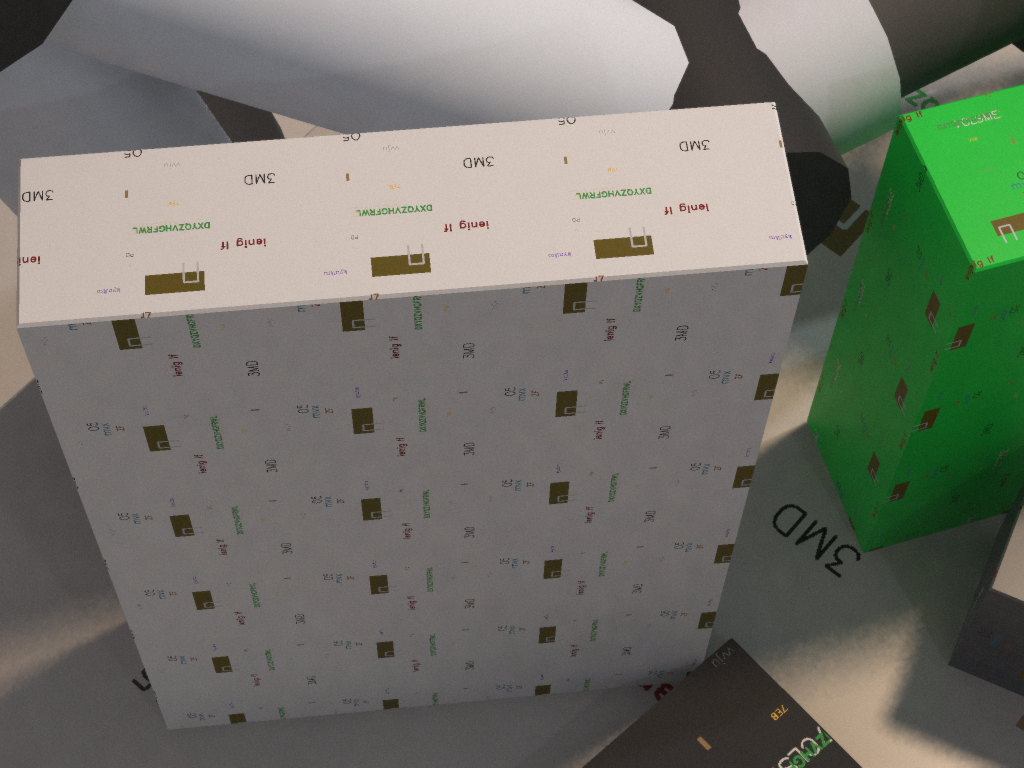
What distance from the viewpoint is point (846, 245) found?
867mm

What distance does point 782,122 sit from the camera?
26.24 inches

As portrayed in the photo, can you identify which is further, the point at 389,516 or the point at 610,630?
the point at 610,630

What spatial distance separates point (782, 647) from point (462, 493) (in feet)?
0.70

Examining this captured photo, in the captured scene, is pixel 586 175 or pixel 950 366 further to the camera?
pixel 950 366

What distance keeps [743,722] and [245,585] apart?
196 mm

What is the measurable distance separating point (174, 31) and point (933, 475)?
1.096ft

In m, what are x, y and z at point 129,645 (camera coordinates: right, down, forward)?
(-0.142, 0.097, 0.776)

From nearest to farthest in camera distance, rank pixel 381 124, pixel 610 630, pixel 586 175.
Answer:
pixel 586 175 → pixel 381 124 → pixel 610 630

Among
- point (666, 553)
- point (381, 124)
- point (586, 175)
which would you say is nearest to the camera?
point (586, 175)

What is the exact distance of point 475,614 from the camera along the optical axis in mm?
695

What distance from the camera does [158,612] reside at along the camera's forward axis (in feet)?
2.19

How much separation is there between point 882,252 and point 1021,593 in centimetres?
12.8

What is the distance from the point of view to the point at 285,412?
0.56 m

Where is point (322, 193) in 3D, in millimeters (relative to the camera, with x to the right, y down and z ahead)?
(-48, -48, 527)

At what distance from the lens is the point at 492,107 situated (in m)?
0.62

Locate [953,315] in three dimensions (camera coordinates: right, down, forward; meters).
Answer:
(0.137, -0.021, 0.646)

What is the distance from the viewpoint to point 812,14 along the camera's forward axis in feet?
2.26

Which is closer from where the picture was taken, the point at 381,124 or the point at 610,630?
the point at 381,124

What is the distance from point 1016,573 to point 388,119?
274 mm

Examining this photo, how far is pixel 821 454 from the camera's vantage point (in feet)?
2.68

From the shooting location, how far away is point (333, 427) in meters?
0.57

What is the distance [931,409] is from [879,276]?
0.05m
